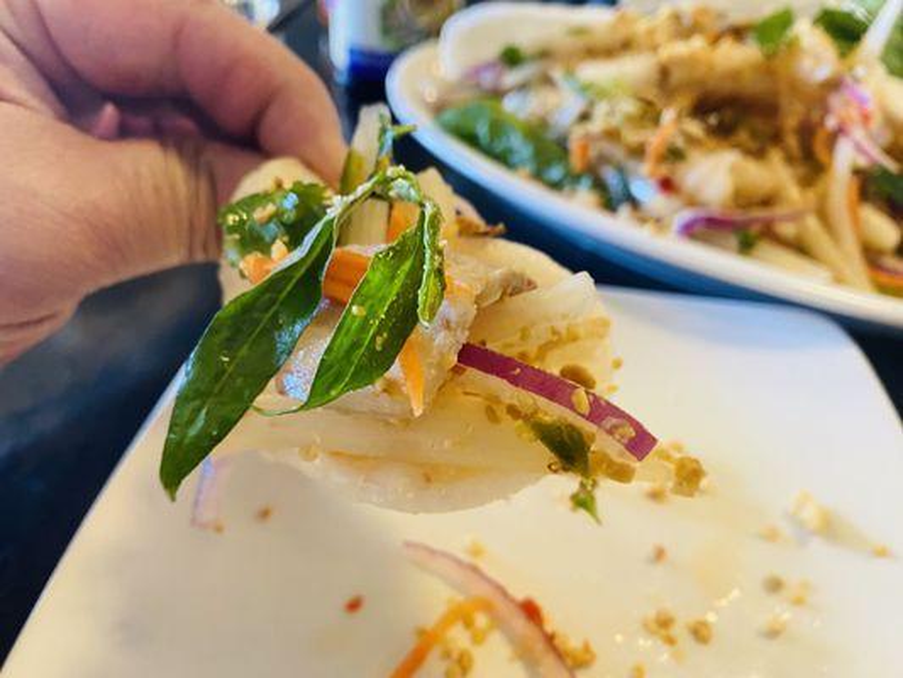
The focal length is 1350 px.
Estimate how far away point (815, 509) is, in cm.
22.3
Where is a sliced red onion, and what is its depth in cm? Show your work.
Position in the image: (561, 397)
Opposite edges: (463, 346), (654, 443)
Apparent size = √((654 − 463)² + (443 − 346)²) = 214 px
True size ≈ 2.8 cm
Depth = focal length × true size / apparent size = 1350 × 2.8 / 214 = 17.7 cm
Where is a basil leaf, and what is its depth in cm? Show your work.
Position in the image: (241, 355)
Opposite edges: (160, 477), (332, 216)
Apparent size = √((332 − 160)² + (477 − 216)²) = 313 px
True size ≈ 3.9 cm
Depth = focal length × true size / apparent size = 1350 × 3.9 / 313 = 16.8 cm
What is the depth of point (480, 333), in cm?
18.5
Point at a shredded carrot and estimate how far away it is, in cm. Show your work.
Position in the image: (414, 373)
Opposite edges: (412, 333), (417, 416)
Apparent size = √((417 − 412)² + (416 − 333)²) = 83 px
True size ≈ 1.0 cm
Depth = focal length × true size / apparent size = 1350 × 1.0 / 83 = 16.3 cm
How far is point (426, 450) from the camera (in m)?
0.18
